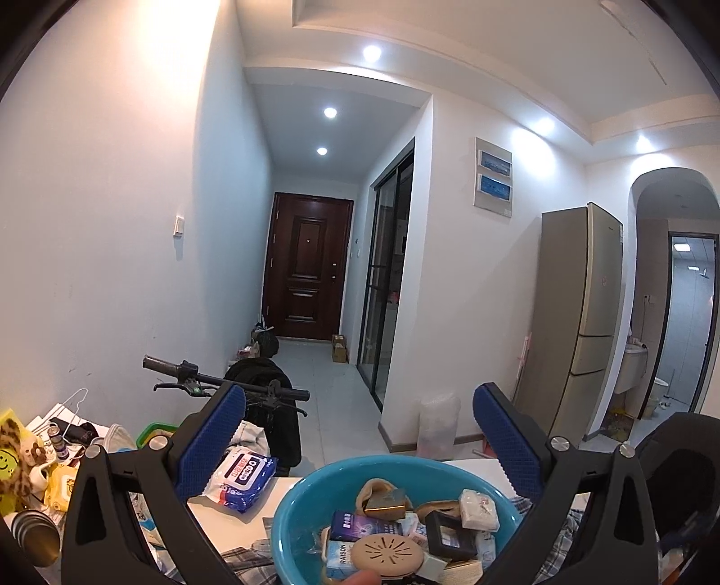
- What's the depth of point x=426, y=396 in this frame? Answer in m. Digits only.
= 1.633
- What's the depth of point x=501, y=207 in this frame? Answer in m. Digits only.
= 1.571
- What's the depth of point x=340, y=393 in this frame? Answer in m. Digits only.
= 2.528
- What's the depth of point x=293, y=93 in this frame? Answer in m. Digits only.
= 1.639
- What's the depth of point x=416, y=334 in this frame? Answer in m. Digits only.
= 1.568
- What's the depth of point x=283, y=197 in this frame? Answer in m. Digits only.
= 3.795
